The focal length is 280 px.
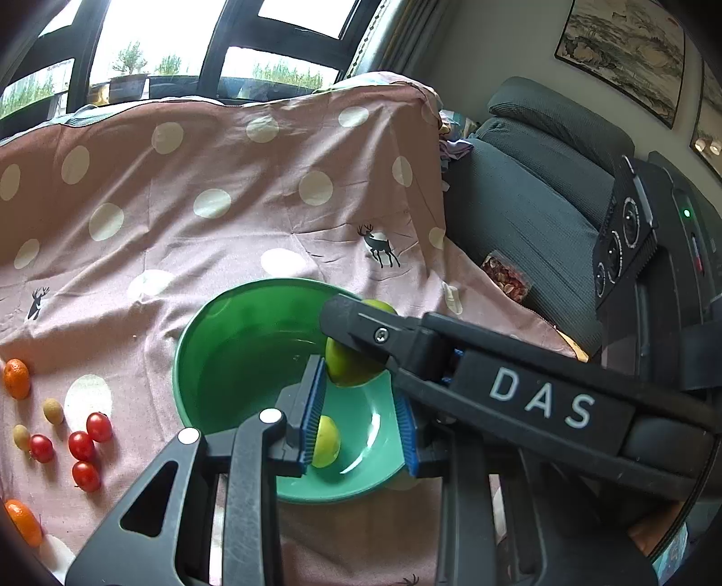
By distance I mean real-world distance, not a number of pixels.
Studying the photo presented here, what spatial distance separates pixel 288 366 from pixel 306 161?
408mm

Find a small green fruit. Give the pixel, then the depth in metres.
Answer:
(326,441), 0.202 metres

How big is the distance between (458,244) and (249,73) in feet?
3.81

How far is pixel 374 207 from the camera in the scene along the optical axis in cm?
53.5

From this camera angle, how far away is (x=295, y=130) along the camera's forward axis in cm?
49.7

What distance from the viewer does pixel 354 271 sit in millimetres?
460

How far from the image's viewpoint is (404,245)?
0.55 metres

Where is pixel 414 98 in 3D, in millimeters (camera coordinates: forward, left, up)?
(523, -123, 463)

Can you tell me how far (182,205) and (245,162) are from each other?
151 millimetres

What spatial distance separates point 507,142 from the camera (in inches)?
28.21

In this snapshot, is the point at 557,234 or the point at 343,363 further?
the point at 557,234

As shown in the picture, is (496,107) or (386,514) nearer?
(386,514)

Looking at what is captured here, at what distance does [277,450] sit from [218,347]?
8.16 inches

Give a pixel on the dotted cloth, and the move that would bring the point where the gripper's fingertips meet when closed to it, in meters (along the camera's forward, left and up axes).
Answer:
[226, 180], offset (0.304, 0.250, 0.245)

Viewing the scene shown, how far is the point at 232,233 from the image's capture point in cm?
41.1

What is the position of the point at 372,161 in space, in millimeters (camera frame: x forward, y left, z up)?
(516, -22, 272)

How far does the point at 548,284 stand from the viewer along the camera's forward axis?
54.1 centimetres

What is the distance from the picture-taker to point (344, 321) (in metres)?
0.10

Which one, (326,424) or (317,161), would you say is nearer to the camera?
(326,424)
